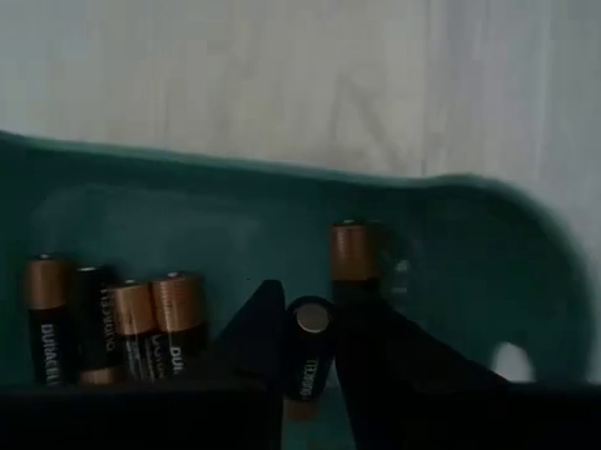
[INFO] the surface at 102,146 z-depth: 13.9 cm
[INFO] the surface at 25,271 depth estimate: 12.8 cm
